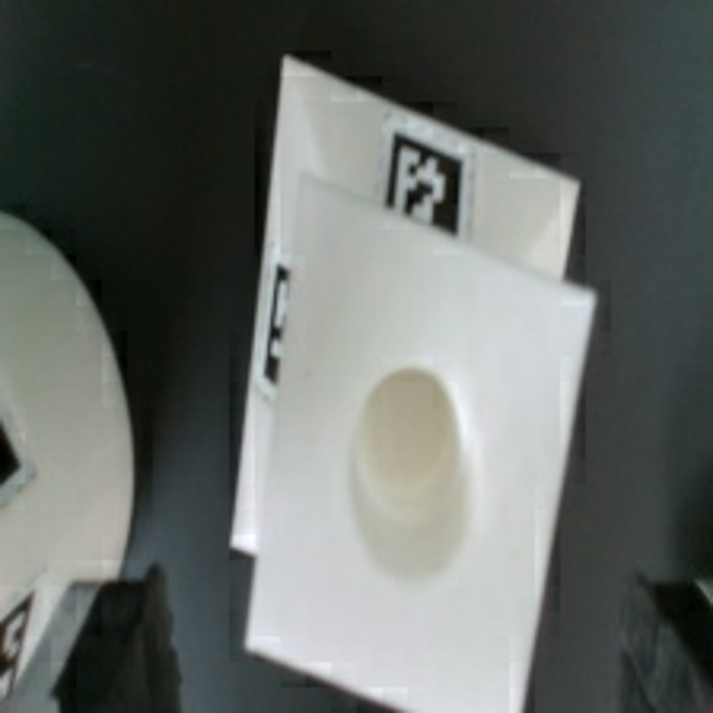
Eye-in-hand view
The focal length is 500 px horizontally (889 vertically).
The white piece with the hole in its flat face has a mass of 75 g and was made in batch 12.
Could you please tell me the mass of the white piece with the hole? 75 g
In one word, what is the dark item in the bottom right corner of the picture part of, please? Gripper
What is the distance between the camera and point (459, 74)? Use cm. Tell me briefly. Maybe 15 centimeters.
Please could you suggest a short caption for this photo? White parts with markers on dark surface
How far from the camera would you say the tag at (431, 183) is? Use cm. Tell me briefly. Depth: 14 centimeters.
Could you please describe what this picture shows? A white four-sided piece with a hole in its flat face and black-and-white markers on its sides sits on a dark surface, with a rounded white object at the left and gripper fingers at the lower edges.
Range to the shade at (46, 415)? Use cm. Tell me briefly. About 14 centimeters.
